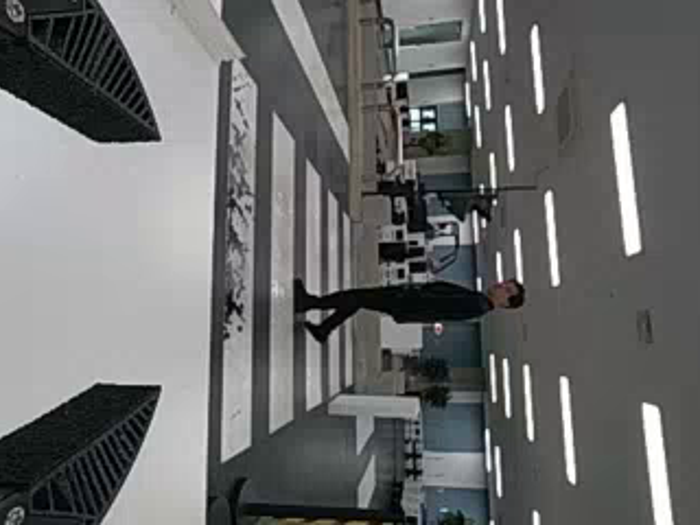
> Point (x=696, y=180) and point (x=602, y=73): which one is nearer to the camera?
Point (x=696, y=180).
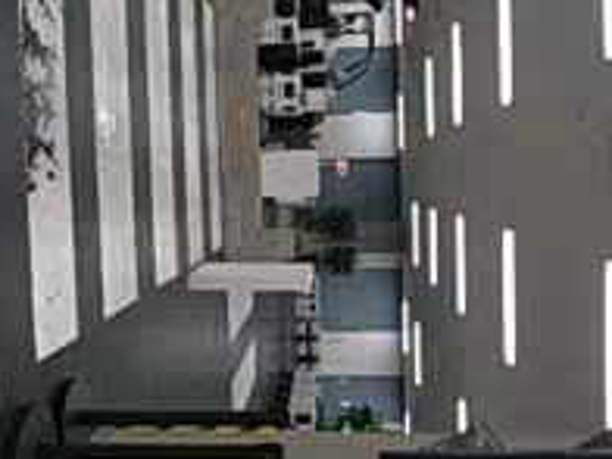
> Point (x=145, y=357) and point (x=10, y=270): which one is nearer to the camera?
Point (x=10, y=270).
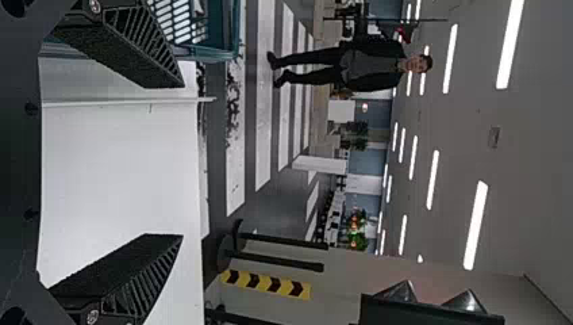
> Point (x=334, y=207) and point (x=361, y=197): which one is nearer to the camera?
Point (x=334, y=207).
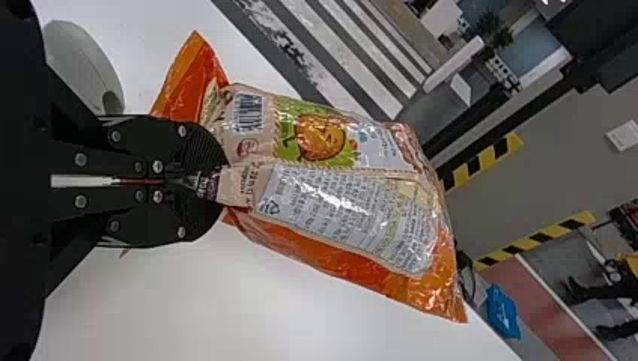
> Point (x=506, y=312) and point (x=349, y=71): which one is nearer to the camera?
Point (x=506, y=312).
